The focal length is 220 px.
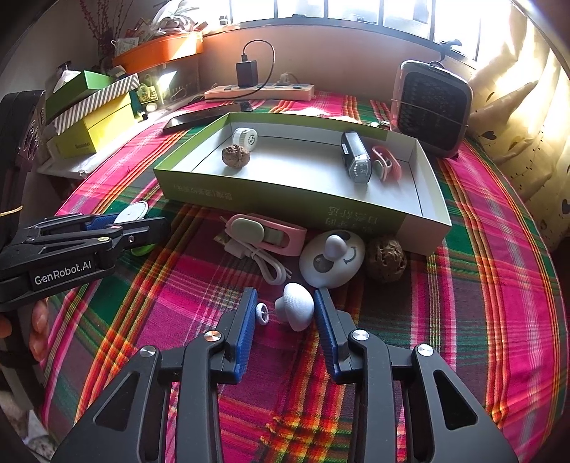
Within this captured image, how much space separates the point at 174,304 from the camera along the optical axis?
127mm

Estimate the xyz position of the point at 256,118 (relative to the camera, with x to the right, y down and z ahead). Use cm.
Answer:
(-3.4, -15.3, 24.8)

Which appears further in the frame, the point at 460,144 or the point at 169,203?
the point at 460,144

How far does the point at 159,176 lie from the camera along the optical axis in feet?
0.548

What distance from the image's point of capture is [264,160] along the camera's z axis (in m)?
0.225

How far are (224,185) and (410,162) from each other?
211mm

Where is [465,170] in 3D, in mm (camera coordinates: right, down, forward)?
(282, -106, 239)

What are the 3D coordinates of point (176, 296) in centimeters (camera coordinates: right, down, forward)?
(-7.1, 3.8, 13.0)

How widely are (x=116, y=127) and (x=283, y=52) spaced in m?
0.472

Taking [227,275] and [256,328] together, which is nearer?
[256,328]

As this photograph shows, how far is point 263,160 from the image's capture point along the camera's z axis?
0.226 m

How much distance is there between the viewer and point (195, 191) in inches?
6.61

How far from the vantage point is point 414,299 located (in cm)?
12.5

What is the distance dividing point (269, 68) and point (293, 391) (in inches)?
26.86

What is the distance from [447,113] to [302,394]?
1.122 ft

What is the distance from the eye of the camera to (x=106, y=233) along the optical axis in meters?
0.095

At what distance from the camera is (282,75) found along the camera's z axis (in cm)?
40.1

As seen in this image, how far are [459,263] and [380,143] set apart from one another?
0.526 ft

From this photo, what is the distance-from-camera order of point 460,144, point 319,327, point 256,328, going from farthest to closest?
1. point 460,144
2. point 256,328
3. point 319,327

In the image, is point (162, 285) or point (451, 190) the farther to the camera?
point (451, 190)

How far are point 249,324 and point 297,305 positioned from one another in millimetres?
26

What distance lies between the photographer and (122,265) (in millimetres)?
146

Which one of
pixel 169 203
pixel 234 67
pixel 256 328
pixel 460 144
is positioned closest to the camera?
pixel 256 328
